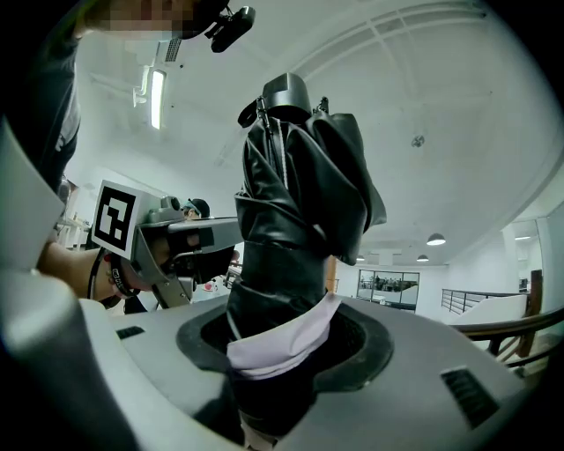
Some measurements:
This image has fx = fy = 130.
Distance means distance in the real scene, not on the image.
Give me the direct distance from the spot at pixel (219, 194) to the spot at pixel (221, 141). 1.80 m
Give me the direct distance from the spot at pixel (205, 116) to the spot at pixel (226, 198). 2.52 m
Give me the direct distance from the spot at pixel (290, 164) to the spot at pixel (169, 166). 4.33 m
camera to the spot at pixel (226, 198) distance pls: 4.00 m
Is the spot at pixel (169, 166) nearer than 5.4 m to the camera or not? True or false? True
